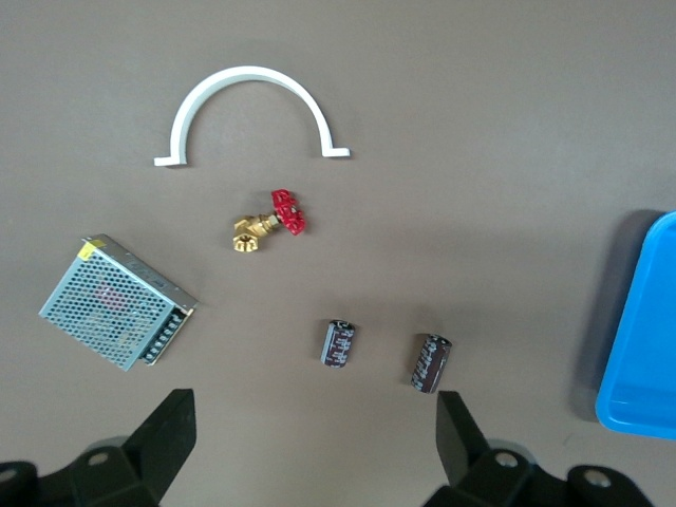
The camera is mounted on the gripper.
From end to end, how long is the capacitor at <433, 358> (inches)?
around 2.6in
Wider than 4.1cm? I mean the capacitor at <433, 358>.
nope
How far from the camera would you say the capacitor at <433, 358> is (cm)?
45.7cm.
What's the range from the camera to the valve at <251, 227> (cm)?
42.5cm.
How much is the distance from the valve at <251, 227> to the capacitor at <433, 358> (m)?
It comes to 0.245m.
